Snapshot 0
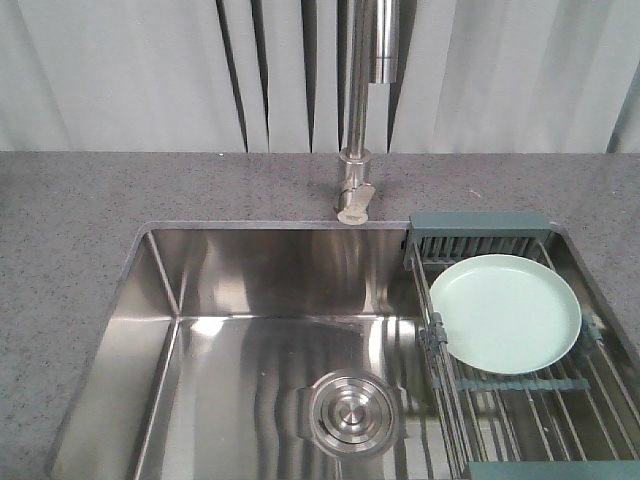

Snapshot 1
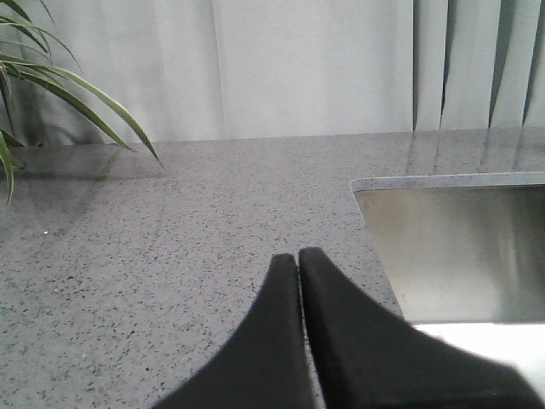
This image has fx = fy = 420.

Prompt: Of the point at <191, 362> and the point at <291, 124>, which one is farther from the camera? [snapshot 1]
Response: The point at <291, 124>

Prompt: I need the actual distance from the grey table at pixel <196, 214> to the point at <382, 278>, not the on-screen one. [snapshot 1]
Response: Roughly 20.1 cm

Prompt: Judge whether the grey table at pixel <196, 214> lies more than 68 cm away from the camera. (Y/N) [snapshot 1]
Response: N

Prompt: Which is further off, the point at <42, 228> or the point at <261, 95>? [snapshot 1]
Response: The point at <261, 95>

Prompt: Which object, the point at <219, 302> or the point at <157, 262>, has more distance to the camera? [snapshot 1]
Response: The point at <157, 262>

